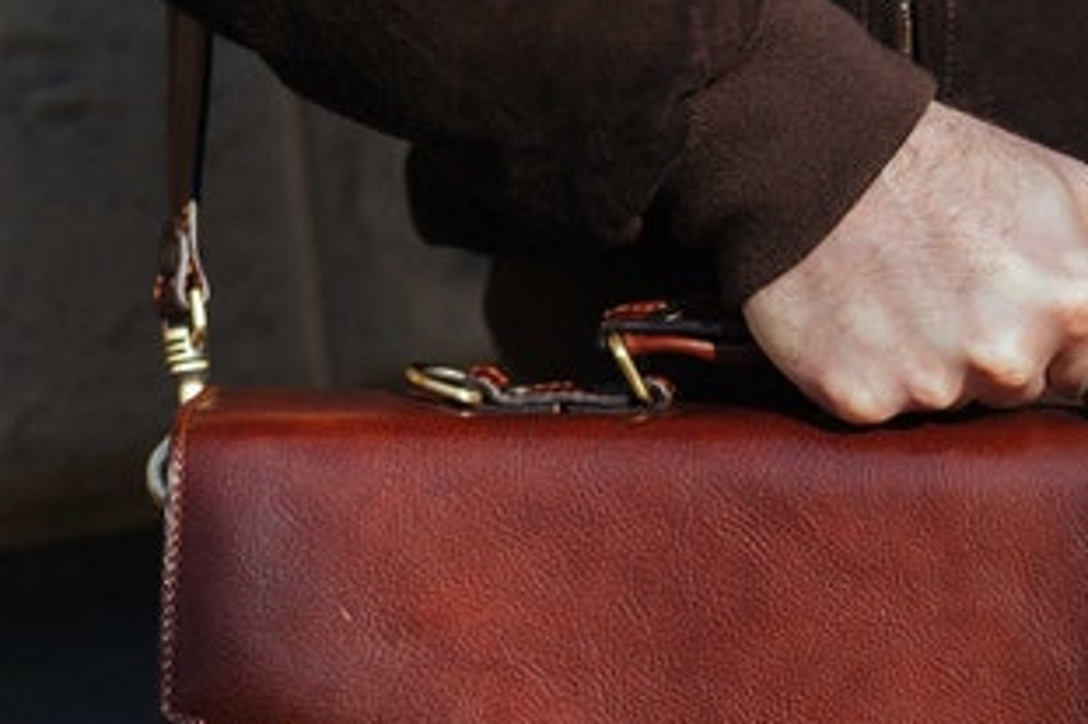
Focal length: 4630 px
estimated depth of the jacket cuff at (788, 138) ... 1.3 m.
